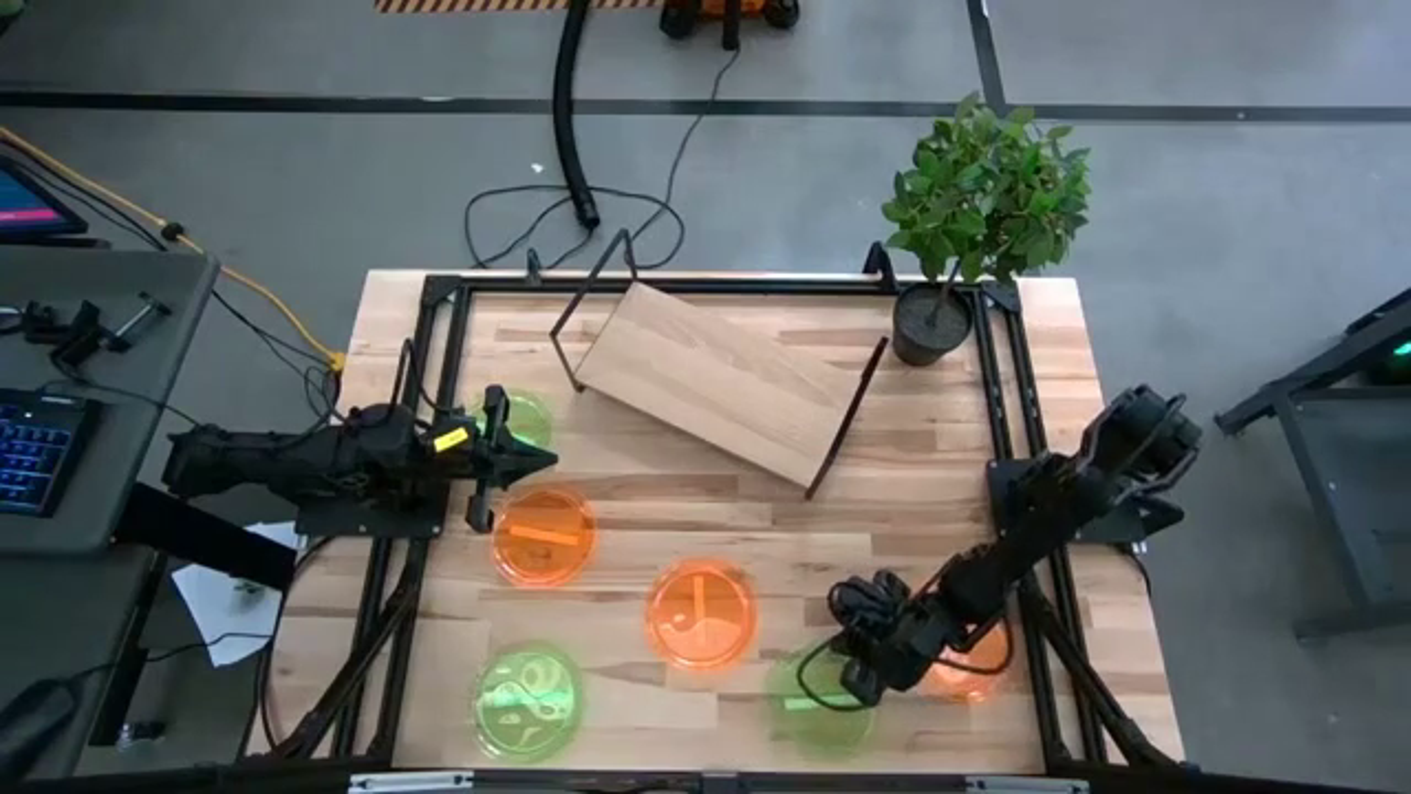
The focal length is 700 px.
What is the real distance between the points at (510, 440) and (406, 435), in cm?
12.2
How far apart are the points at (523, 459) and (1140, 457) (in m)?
0.675
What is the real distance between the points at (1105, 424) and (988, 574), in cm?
19.6
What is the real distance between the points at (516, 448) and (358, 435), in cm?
17.9
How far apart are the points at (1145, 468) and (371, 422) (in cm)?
81.7
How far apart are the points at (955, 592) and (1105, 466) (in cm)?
21.1
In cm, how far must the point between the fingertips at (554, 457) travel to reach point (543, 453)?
1.5
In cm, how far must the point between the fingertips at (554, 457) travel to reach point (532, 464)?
2.9
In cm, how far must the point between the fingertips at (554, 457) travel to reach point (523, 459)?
3.8
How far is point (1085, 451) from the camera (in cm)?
68.3
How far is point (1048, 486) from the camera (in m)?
0.890
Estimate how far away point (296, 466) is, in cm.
87.0
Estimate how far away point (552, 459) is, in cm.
87.6
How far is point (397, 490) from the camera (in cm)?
91.4
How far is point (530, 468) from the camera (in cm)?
88.0
